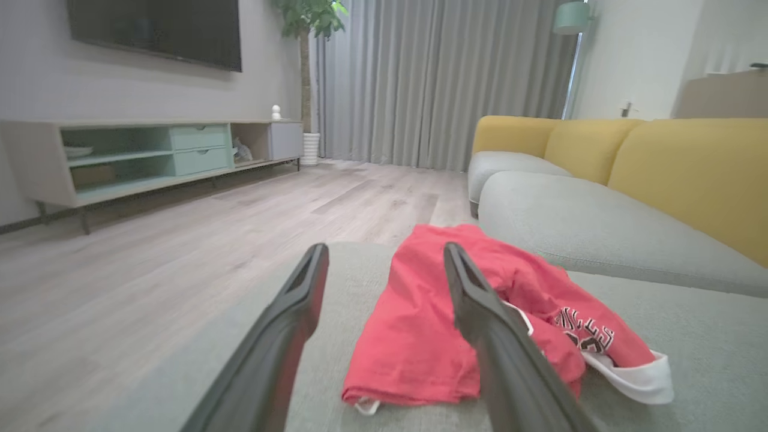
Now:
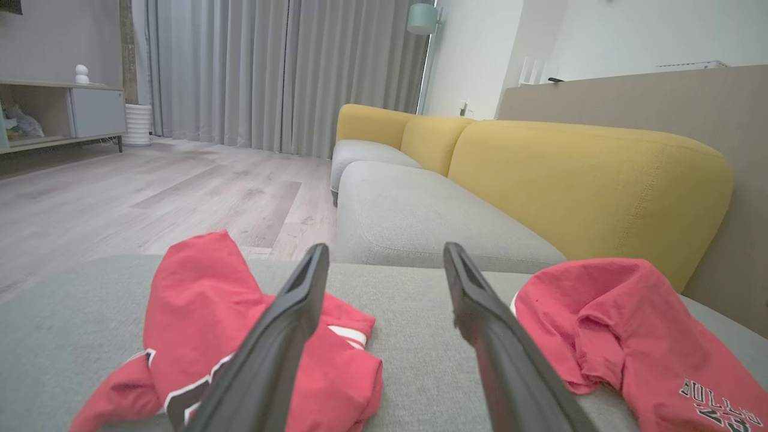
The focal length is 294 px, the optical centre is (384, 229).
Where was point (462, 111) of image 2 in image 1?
[624, 112]
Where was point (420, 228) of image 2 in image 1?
[588, 237]
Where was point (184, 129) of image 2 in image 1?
[340, 151]
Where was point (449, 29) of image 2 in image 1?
[605, 23]
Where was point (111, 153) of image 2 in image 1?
[292, 172]
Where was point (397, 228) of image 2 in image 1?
[561, 235]
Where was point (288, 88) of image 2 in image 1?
[427, 107]
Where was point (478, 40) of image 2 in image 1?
[645, 30]
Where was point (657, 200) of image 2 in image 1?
out of view
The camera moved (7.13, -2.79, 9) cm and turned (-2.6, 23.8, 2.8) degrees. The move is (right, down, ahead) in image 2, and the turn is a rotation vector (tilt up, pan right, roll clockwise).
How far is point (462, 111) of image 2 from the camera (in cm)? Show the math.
Same point in image 1: (624, 112)
Lens distortion: too large to triangulate
Depth by eye ~ 229.4 cm
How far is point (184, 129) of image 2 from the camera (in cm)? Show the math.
Same point in image 1: (340, 151)
Lens distortion: small
With the camera's turn undone = (340, 151) rotated by (2.6, -23.8, -2.8) degrees = (191, 127)
Shift in x = 191 - 184 = 7 px, too small to triangulate
Depth by eye ~ 316.3 cm
